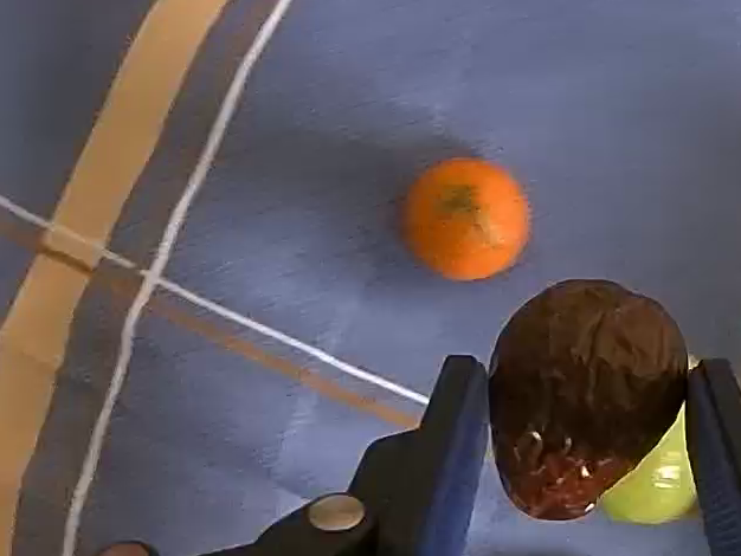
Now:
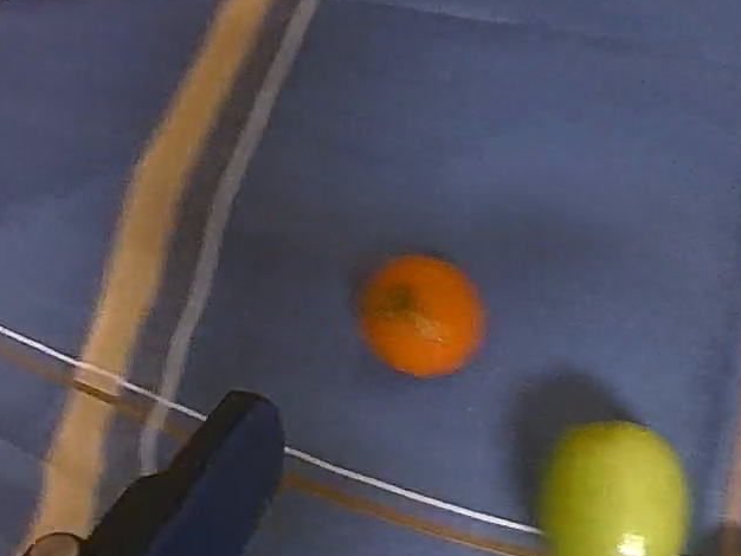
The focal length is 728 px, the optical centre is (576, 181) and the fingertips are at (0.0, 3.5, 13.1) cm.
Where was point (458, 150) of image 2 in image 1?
[499, 61]
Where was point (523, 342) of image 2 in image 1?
[554, 255]
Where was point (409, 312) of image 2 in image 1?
[464, 212]
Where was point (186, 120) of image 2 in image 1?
out of view
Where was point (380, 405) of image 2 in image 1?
[407, 303]
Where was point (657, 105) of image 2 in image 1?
[698, 58]
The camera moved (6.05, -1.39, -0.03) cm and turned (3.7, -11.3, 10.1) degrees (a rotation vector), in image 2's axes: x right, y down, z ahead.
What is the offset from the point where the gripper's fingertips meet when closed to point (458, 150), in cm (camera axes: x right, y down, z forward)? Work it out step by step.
Match in image 1: (499, 61)
Lens distortion: small
Without the rotation = (499, 61) rotated by (-3.7, 11.3, -10.1) degrees = (627, 112)
Parallax in x = 627 - 458 = 169 px
Pixels from centre = 627 - 576 = 51 px
Depth = (focal length * move right - pixels from centre * move ahead) / parallax = (728 * 6.05 - 51 * (-0.03)) / 169 = (4404.4 - (-1.53)) / 169 = 4405.93 / 169 = 26.1 cm
Right of the camera = (x - centre x) * depth / focal length = (458 - 576) * 26.1 / 728 = -4.2 cm
Down from the camera = (y - centre y) * depth / focal length = (150 - 181) * 26.1 / 728 = -1.1 cm
Offset = (right, down, depth) - fingertips = (-4.2, -1.1, 26.1) - (0.0, 3.5, 13.1) = (-4.2, -4.6, 13.0) cm
Between the fingers? no
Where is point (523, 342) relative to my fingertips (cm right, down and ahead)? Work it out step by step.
Match in image 1: (554, 255)
Lens distortion: small
Without the rotation = (554, 255) rotated by (-3.7, 11.3, -10.1) degrees = (716, 294)
Parallax in x = 716 - 523 = 193 px
Pixels from centre = 716 - 576 = 140 px
Depth = (focal length * move right - pixels from centre * move ahead) / parallax = (728 * 6.05 - 140 * (-0.03)) / 193 = (4404.4 - (-4.2)) / 193 = 4408.6 / 193 = 22.8 cm
Right of the camera = (x - centre x) * depth / focal length = (523 - 576) * 22.8 / 728 = -1.7 cm
Down from the camera = (y - centre y) * depth / focal length = (342 - 181) * 22.8 / 728 = 5.0 cm
Offset = (right, down, depth) - fingertips = (-1.7, 5.0, 22.8) - (0.0, 3.5, 13.1) = (-1.7, 1.5, 9.7) cm
Between the fingers? no
